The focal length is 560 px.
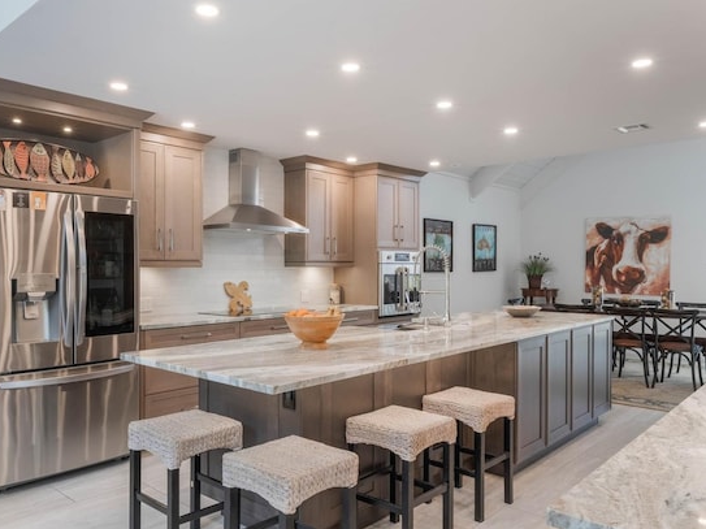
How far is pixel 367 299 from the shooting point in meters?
6.18

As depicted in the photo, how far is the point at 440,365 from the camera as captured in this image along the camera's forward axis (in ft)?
11.1

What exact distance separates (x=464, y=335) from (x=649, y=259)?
6493 millimetres

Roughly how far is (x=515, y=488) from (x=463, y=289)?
535 cm

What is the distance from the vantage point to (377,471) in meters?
2.79

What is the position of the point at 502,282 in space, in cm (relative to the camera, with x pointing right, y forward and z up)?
(253, 965, -31)

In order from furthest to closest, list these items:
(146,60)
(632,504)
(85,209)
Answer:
(85,209)
(146,60)
(632,504)

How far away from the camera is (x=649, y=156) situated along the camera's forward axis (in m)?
8.64

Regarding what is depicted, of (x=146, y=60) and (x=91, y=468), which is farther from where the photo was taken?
(x=91, y=468)

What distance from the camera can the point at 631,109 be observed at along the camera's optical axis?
4103 millimetres

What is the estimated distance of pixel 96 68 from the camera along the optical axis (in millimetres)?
3071

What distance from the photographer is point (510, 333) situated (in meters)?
3.50

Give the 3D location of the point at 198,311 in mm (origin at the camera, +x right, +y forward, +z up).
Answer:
(-1423, 5147, -430)

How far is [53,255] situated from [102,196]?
0.51 metres

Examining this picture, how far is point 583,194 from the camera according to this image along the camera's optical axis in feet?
30.4

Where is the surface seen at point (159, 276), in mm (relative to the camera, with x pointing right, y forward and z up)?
(-1691, 4878, -102)

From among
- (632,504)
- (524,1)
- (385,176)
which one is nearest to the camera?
(632,504)

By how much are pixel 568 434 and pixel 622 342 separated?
9.86 feet

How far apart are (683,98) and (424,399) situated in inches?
106

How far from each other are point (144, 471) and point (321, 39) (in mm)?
2866

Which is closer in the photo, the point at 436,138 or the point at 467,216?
the point at 436,138

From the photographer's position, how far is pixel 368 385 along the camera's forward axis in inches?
113

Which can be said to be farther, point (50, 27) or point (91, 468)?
point (91, 468)
